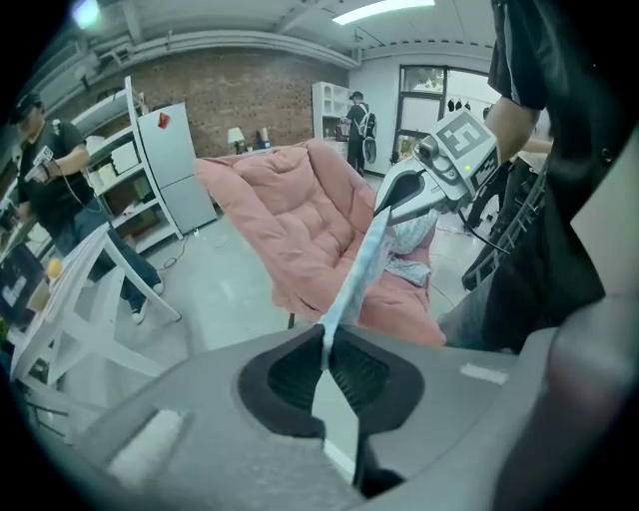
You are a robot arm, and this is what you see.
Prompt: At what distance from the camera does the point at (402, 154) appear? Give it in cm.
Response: 278.6 cm

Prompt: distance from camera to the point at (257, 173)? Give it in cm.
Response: 40.9 cm

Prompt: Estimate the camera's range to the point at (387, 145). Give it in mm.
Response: 2743 mm

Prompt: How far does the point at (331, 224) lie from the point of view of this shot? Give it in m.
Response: 0.683 m

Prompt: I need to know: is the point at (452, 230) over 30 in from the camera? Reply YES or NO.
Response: YES

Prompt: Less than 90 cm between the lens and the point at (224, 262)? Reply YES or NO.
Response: NO

